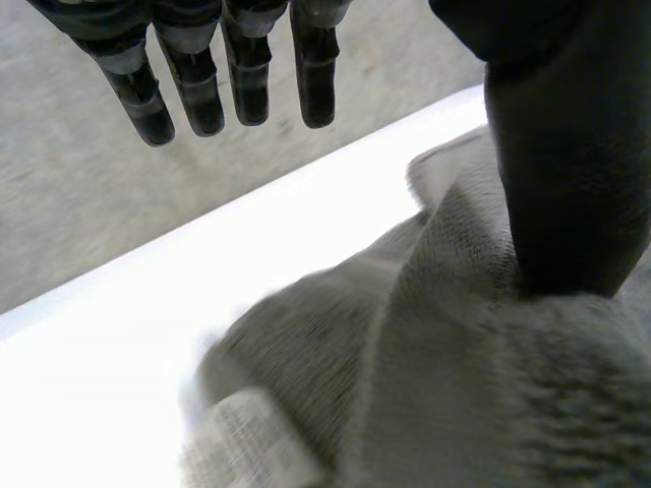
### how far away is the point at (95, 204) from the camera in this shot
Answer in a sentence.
The camera depth at the point at (95, 204) is 54.0 cm.

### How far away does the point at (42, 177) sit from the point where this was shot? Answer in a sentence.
Judging by eye, the point at (42, 177) is 50.5 cm from the camera.

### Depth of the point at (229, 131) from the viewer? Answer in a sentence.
The range from the camera to the point at (229, 131) is 62.1 cm.

